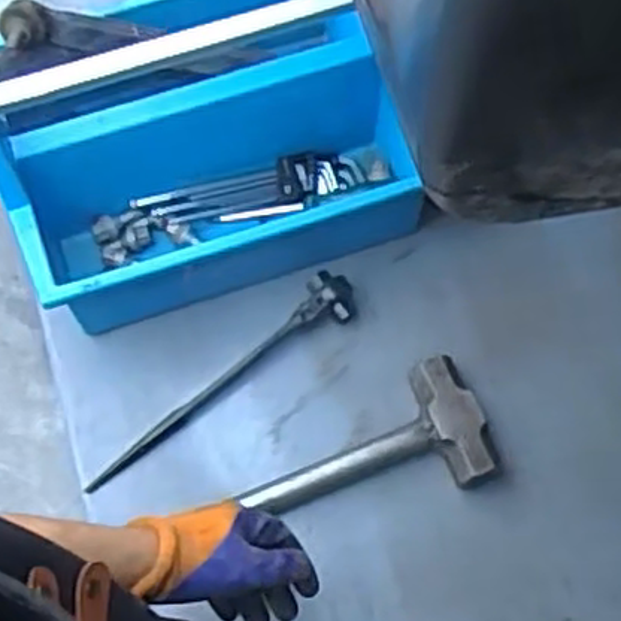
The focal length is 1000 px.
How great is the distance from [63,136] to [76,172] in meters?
0.042

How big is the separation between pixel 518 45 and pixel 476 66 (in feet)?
0.068

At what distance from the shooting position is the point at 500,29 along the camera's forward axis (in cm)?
38.8

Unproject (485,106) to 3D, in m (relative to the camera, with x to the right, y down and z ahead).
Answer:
(0.071, -0.082, 0.415)

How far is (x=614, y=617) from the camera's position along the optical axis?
2.741ft

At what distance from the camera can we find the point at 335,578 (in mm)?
856

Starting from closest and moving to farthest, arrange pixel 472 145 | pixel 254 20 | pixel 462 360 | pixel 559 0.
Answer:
pixel 559 0 < pixel 472 145 < pixel 254 20 < pixel 462 360

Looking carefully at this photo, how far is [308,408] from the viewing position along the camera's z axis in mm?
924

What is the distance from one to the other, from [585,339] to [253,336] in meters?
0.311

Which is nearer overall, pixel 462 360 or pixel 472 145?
pixel 472 145

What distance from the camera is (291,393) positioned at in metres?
0.930

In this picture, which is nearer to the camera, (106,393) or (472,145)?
(472,145)

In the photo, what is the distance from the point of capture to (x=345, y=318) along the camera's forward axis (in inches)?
37.53

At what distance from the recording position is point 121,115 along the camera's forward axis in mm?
882

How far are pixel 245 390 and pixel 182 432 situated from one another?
0.070 metres

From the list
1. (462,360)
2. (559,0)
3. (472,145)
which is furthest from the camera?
(462,360)

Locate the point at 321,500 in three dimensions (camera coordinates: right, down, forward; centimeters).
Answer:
(1.0, 16.9, 87.3)

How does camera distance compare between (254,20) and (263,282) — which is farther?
(263,282)

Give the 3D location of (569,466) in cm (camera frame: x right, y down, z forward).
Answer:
(23.0, 13.8, 87.6)

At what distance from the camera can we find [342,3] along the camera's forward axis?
0.850 metres

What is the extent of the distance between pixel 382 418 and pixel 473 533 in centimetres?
13.3

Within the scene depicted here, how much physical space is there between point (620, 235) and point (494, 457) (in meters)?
0.260

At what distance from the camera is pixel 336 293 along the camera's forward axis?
93.2cm
